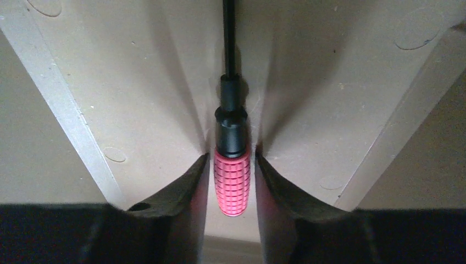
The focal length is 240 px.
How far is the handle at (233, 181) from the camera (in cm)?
14.7
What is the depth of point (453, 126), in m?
0.120
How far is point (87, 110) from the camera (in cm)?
13.8
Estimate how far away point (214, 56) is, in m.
0.108
